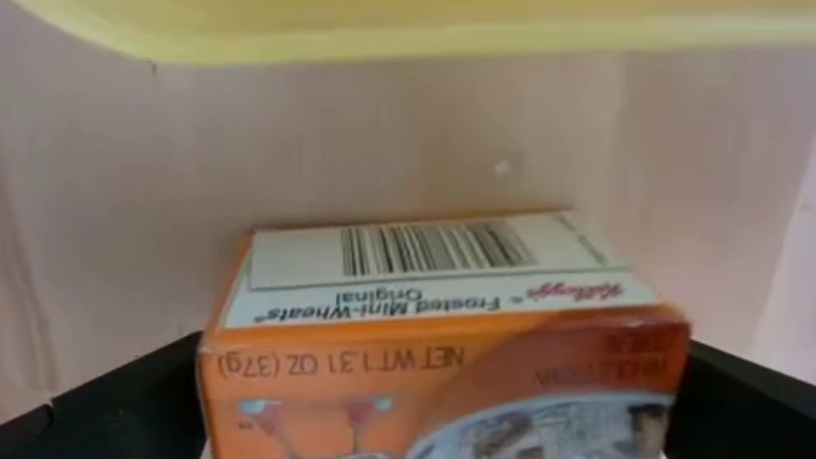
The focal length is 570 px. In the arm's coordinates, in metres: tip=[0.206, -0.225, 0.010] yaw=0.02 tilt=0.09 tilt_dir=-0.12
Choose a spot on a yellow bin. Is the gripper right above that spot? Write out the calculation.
Yellow bin: at (426, 4)
Spot straight below the gripper: (441, 361)
Offset right in the image ≈ -0.003 m
Offset up in the image ≈ 0.063 m
Image right, in the arm's axes = (cos(yaw), sin(yaw)) = (cos(0.02), sin(0.02)) = (1.000, 0.020)
Image up, in the arm's axes = (-sin(yaw), cos(yaw)) = (-0.020, 1.000)
Move = offset right * image right + offset up * image up = -0.003 * (1.000, 0.020) + 0.063 * (-0.020, 1.000) = (-0.004, 0.063) m
Target = tip + move = (0.206, -0.225) + (-0.004, 0.063) = (0.202, -0.162) m
Distance to move = sqrt((-0.004)^2 + 0.063^2) = 0.063 m
Lined up (within 0.02 m)? 0.063 >= 0.02, so no
